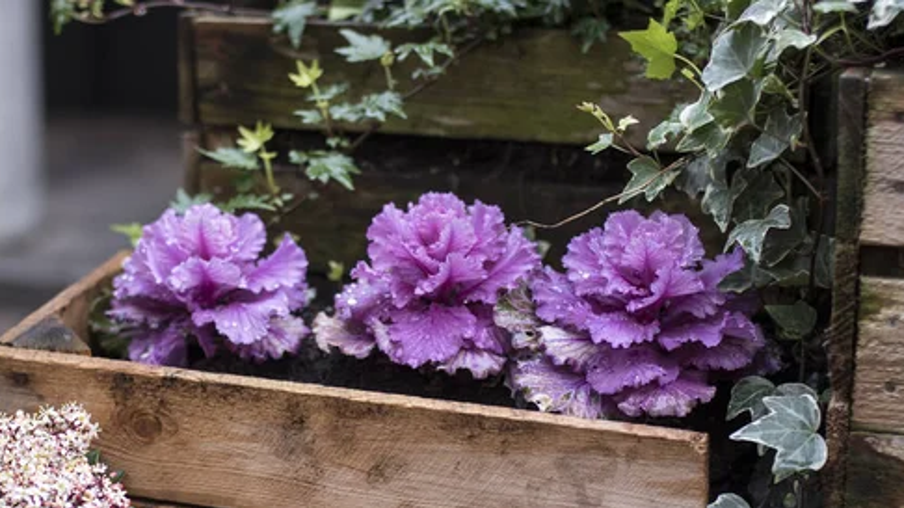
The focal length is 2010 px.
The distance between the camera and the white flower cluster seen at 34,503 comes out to 1.29 m.
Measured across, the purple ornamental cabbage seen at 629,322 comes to 0.16 m.
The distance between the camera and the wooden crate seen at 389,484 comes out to 1.42 m.
